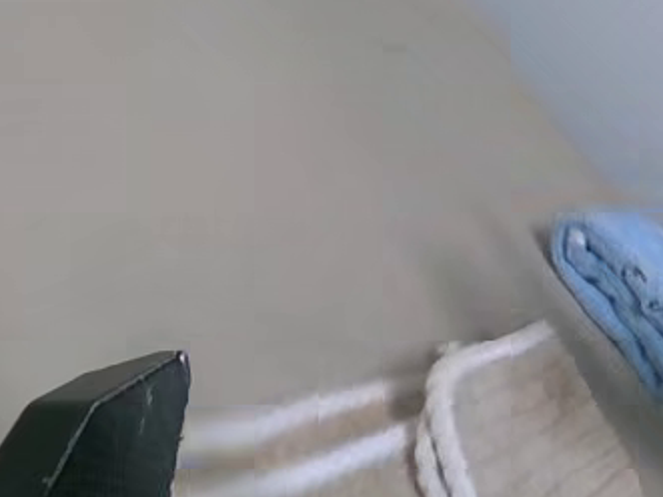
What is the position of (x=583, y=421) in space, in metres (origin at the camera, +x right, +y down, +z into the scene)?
(0.128, 0.088, 0.389)

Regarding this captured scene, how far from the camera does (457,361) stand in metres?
0.335

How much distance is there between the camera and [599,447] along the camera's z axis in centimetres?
38.6

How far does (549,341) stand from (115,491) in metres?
0.359

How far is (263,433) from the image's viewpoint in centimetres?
25.9

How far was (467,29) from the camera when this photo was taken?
0.923m

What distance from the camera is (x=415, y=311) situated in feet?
1.256

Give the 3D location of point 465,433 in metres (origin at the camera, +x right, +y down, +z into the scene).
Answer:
(0.054, 0.075, 0.313)

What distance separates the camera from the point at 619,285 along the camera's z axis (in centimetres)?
54.0

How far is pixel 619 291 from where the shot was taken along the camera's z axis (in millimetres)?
539

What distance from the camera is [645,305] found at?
532 mm

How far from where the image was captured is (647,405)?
497mm

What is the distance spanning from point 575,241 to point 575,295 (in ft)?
0.127

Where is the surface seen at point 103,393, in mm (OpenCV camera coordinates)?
(-23, 15, 79)

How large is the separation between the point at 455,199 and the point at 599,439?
0.636 feet
